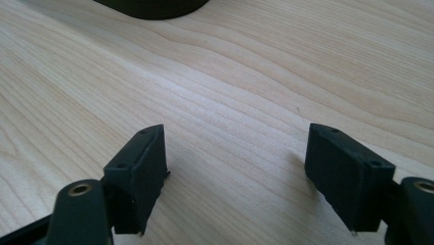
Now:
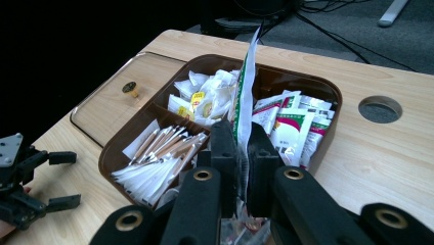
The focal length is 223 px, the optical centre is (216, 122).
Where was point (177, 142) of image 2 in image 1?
out of view
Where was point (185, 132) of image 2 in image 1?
out of view
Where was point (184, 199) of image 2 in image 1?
on the gripper
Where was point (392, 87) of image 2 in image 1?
out of view
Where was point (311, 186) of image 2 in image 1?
on the gripper
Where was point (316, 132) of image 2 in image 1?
out of view
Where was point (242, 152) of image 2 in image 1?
moved
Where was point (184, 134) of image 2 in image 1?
out of view
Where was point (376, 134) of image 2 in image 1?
out of view
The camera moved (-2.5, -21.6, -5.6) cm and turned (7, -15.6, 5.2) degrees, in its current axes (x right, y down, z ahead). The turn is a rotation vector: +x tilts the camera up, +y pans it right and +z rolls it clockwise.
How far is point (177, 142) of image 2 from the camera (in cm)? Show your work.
Match in image 1: out of view, so can't triangulate
Depth by eye ~ 31.5 cm
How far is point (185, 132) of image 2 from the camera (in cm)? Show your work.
Match in image 1: out of view, so can't triangulate
Depth by eye ~ 32.5 cm
